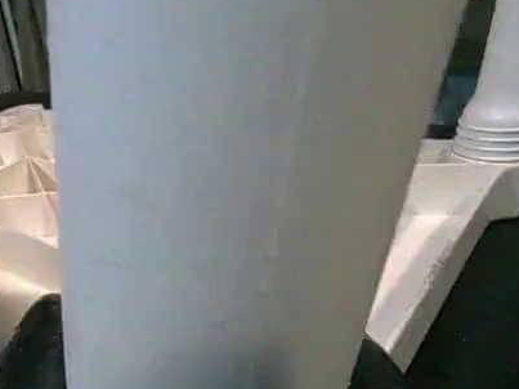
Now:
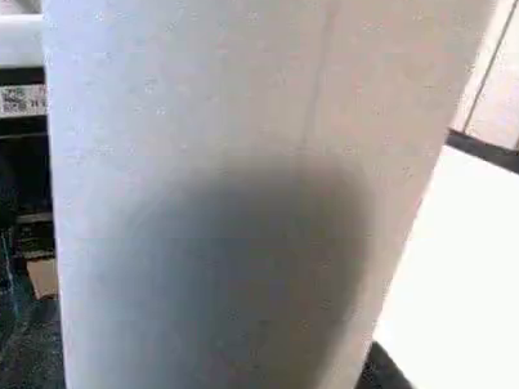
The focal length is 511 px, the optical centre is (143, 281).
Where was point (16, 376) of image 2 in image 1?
on the gripper
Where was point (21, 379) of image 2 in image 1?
on the gripper
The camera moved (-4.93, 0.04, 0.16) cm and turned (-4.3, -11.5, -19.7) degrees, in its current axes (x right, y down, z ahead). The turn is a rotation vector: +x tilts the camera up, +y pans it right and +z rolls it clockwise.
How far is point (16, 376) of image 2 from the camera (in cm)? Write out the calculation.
In image 1: it moves with the camera, so can't triangulate
Depth by eye ≈ 7.2 cm
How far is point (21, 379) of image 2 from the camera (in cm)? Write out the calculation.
In image 1: it moves with the camera, so can't triangulate
Depth by eye ≈ 7.2 cm
